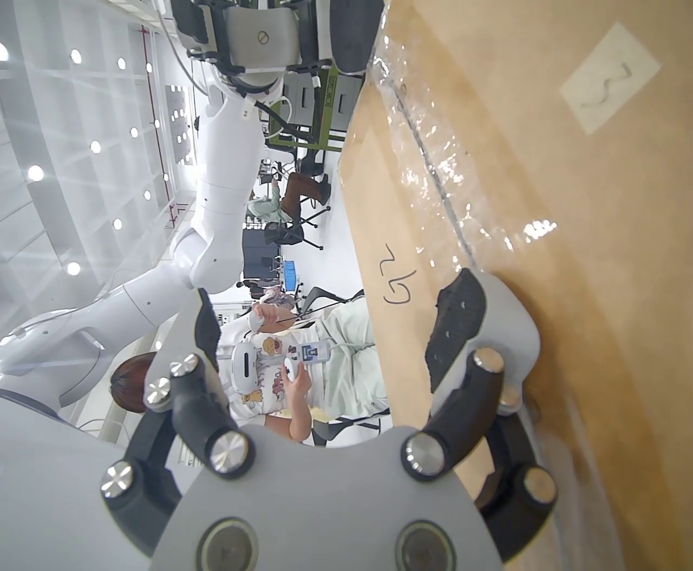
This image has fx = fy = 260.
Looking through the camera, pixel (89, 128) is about 421.0 centimetres away.
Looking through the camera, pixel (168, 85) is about 544.3 centimetres away.
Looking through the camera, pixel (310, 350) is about 87.7 centimetres away.
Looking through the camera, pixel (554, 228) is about 7.1 centimetres away.
